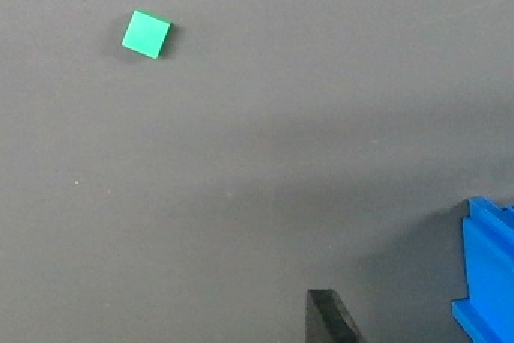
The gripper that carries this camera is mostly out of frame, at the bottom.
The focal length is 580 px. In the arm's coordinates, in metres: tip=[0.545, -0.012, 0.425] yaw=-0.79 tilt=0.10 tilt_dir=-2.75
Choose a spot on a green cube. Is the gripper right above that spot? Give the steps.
Green cube: at (148, 29)
Going straight down, the gripper lands at: (181, 94)
Error right in the image: about -0.029 m
Error up in the image: about 0.066 m
Image right, in the arm's axes = (cos(yaw), sin(yaw)) = (cos(-0.79), sin(-0.79)) = (0.704, -0.710)
Image up, in the arm's axes = (-sin(yaw), cos(yaw)) = (0.710, 0.704)
Move = error right * image right + error up * image up = -0.029 * (0.704, -0.710) + 0.066 * (0.710, 0.704) = (0.026, 0.067) m
Target = tip + move = (0.545, -0.012) + (0.026, 0.067) = (0.571, 0.055) m
Distance to move = sqrt(0.026^2 + 0.067^2) = 0.072 m
Lined up (within 0.02 m)? 0.072 >= 0.02, so no
